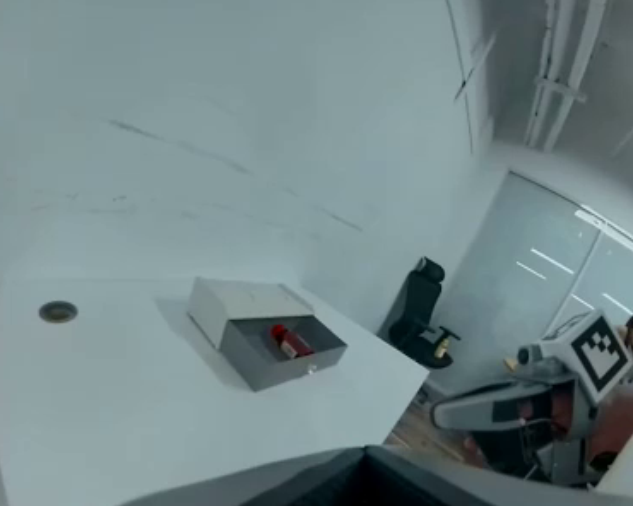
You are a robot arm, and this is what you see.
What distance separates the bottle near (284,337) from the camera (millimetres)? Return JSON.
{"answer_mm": 485}

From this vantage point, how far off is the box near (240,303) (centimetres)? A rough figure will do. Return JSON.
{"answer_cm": 49}

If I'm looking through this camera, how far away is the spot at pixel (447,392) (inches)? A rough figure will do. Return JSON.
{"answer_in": 83}

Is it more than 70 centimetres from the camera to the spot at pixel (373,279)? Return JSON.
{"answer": true}

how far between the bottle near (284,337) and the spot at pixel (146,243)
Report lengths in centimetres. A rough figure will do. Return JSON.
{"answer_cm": 36}

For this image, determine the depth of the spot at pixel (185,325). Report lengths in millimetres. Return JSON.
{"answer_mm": 457}

